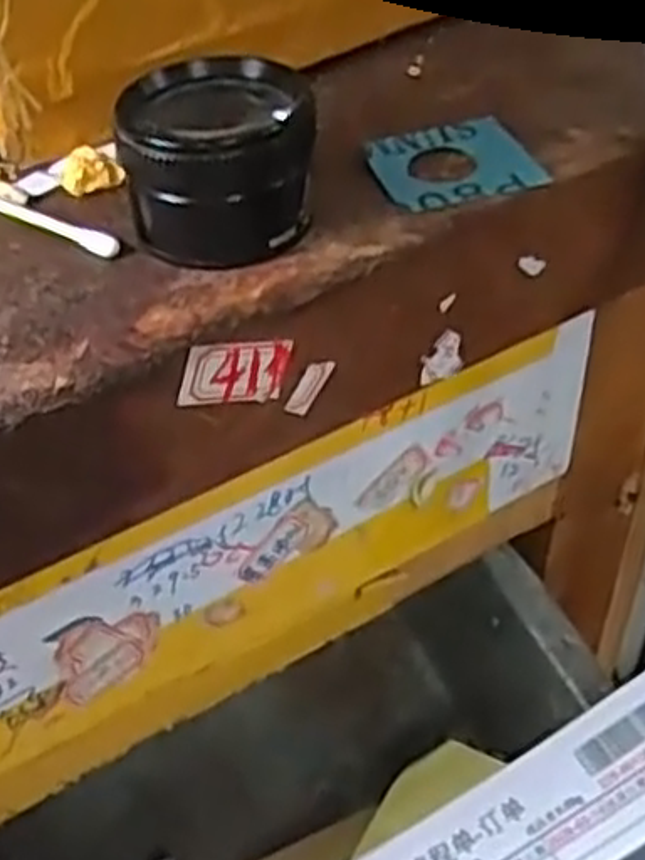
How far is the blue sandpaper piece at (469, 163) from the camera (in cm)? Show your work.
Edges: (378, 185), (529, 152)
True span ≈ 3.5 cm
Apparent span = √((529 - 378)² + (185 - 152)²) = 155 px
Focal length ≈ 1090 px
Distance from the camera = focal length × true span / apparent span = 1090 × 3.5 / 155 = 24.6 cm
